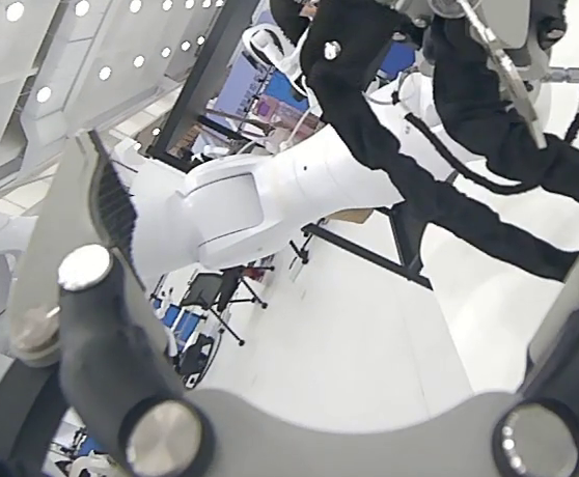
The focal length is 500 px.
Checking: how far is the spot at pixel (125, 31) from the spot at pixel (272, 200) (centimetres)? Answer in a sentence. The Euclidean distance from the spot at pixel (125, 31) to the spot at pixel (272, 200) measures 653.3 centimetres.
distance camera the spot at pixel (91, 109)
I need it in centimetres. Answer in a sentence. In this image, the depth of the spot at pixel (91, 109) is roughly 647.9 centimetres.
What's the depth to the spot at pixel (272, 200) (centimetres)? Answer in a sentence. Seen from the camera, the spot at pixel (272, 200) lies at a depth of 48.2 centimetres.
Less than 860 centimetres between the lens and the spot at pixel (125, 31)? yes
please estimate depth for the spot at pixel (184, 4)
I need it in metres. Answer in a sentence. From the viewpoint of this photo, the spot at pixel (184, 4) is 6.142 metres away.
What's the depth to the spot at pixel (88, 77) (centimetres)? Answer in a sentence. In camera coordinates, the spot at pixel (88, 77) has a depth of 629.6 centimetres.
